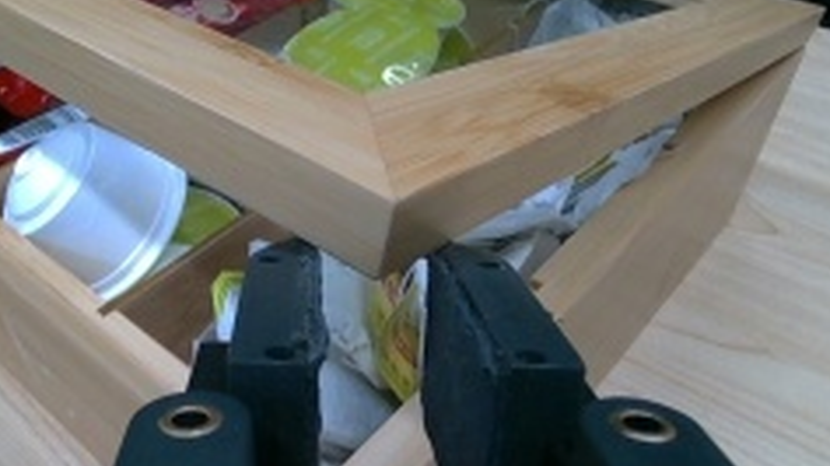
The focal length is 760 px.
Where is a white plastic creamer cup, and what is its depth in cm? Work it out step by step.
Position in the image: (92, 201)
Edges: (32, 147), (159, 248)
Size in the image = √((159 − 32)² + (248 − 147)²) = 162 px
Physical size ≈ 4.3 cm
Distance from the camera = focal length × physical size / size in the image = 760 × 4.3 / 162 = 20.2 cm
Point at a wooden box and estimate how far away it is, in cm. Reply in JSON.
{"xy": [369, 169], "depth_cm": 9.1}
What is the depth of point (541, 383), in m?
0.07
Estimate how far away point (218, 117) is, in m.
0.10
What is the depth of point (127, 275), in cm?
19.7
